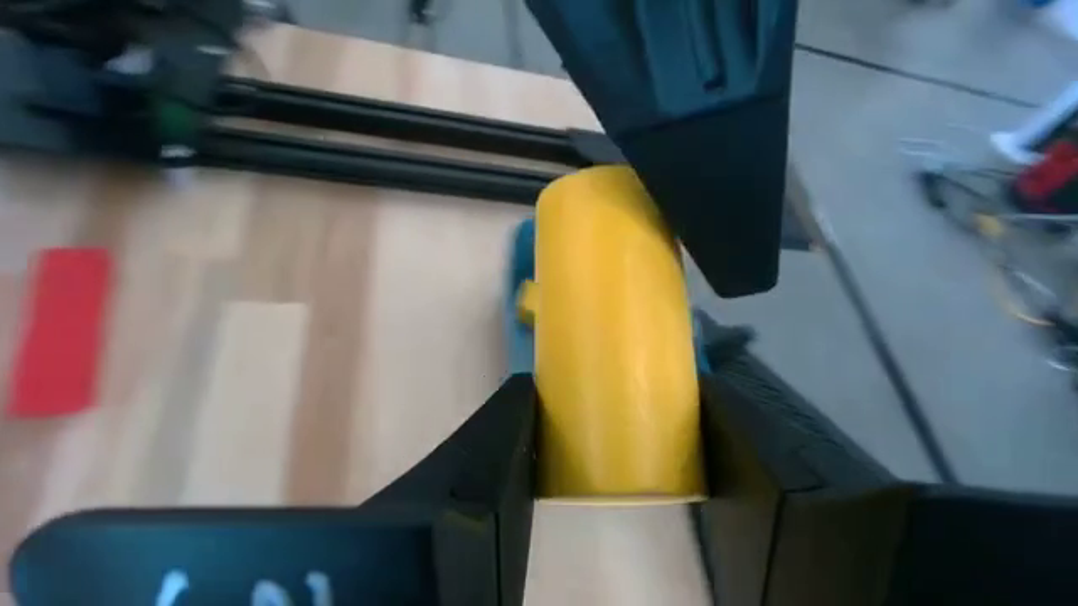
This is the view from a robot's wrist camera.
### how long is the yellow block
Estimated 62 millimetres.

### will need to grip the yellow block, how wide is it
The yellow block: about 29 millimetres.

